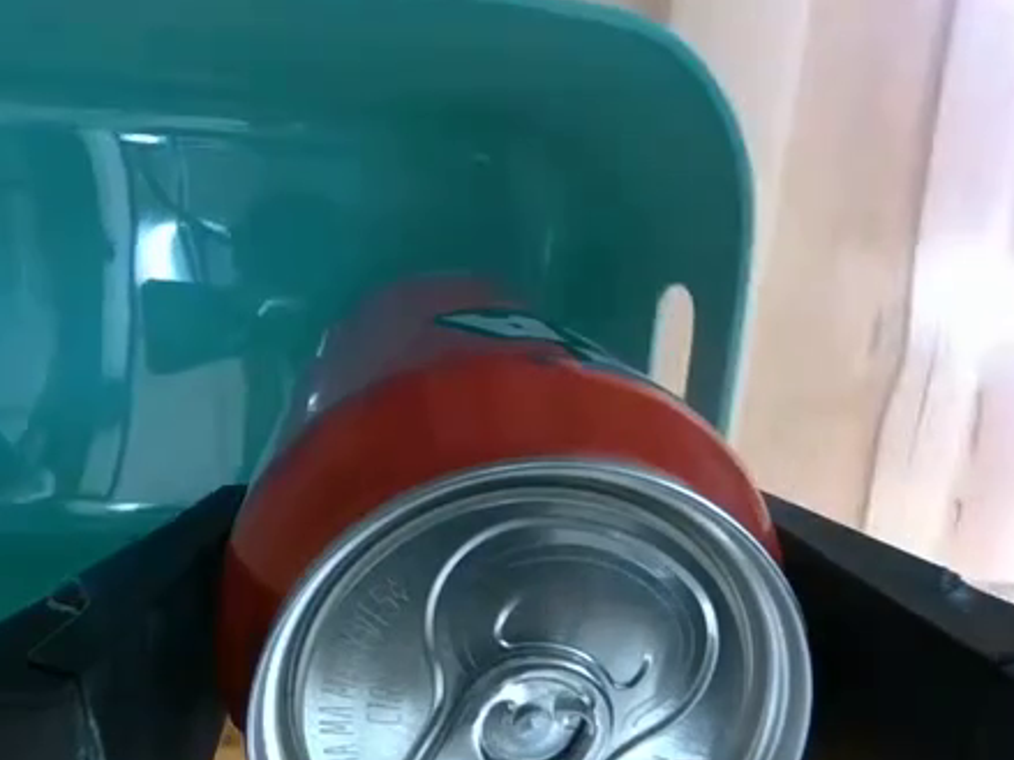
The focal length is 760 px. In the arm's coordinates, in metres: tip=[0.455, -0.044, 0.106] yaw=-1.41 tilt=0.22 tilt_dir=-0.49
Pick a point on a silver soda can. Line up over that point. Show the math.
Silver soda can: at (534, 664)
Where the gripper would land: (504, 529)
Offset right in the picture ≈ -0.005 m (measured in the arm's xy plane; from this camera angle, the point appears right of the landing spot)
Offset up in the picture ≈ 0.000 m
Picture right, in the arm's axes = (cos(yaw), sin(yaw)) = (cos(-1.41), sin(-1.41)) = (0.160, -0.987)
Picture up, in the arm's axes = (-sin(yaw), cos(yaw)) = (0.987, 0.160)
Move = offset right · picture right + offset up · picture up = -0.005 · (0.160, -0.987) + 0.000 · (0.987, 0.160) = (-0.001, 0.005) m
Target = tip + move = (0.455, -0.044) + (-0.001, 0.005) = (0.454, -0.039) m
Length of the move = √((-0.001)² + 0.005²) = 0.005 m
Already lined up (within 0.02 m)? 0.005 < 0.02, so yes
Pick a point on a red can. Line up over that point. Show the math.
Red can: at (458, 386)
Where the gripper would land: (504, 529)
Offset right in the picture ≈ -0.011 m
Offset up in the picture ≈ 0.025 m
Picture right, in the arm's axes = (cos(yaw), sin(yaw)) = (cos(-1.41), sin(-1.41)) = (0.160, -0.987)
Picture up, in the arm's axes = (-sin(yaw), cos(yaw)) = (0.987, 0.160)
Move = offset right · picture right + offset up · picture up = -0.011 · (0.160, -0.987) + 0.025 · (0.987, 0.160) = (0.023, 0.015) m
Target = tip + move = (0.455, -0.044) + (0.023, 0.015) = (0.478, -0.029) m
Length of the move = √(0.023² + 0.015²) = 0.027 m
Already lined up (within 0.02 m)? 0.027 ≥ 0.02, so no
